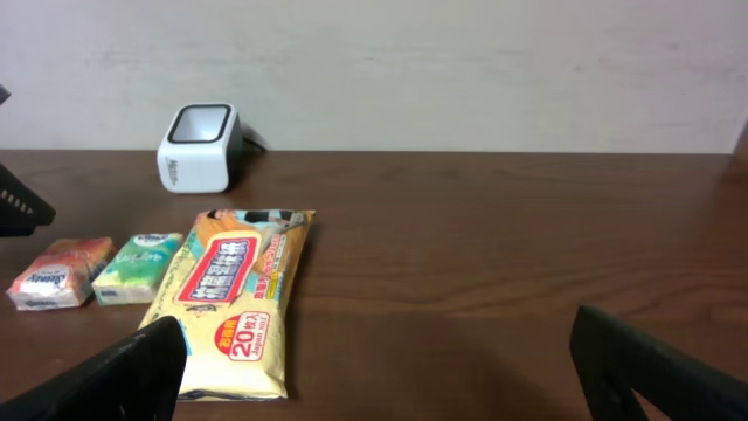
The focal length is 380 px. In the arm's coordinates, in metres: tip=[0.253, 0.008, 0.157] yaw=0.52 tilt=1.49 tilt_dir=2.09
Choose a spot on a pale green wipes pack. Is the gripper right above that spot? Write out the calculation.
Pale green wipes pack: pixel (125, 285)
Going straight down, the gripper lands: below the image
Offset right in the image ~ -0.207 m
Offset up in the image ~ 0.174 m
Image right, in the arm's axes = (cos(yaw), sin(yaw)) = (cos(0.52), sin(0.52)) = (0.868, 0.497)
Image up, in the arm's axes = (-sin(yaw), cos(yaw)) = (-0.497, 0.868)
Move = offset right * image right + offset up * image up = -0.207 * (0.868, 0.497) + 0.174 * (-0.497, 0.868) = (-0.266, 0.048) m
Goal = tip + move = (0.253, 0.008) + (-0.266, 0.048) = (-0.013, 0.056) m
Distance to move = sqrt((-0.266)**2 + 0.048**2) = 0.270 m
Lined up (within 0.02 m)? 0.270 >= 0.02, so no
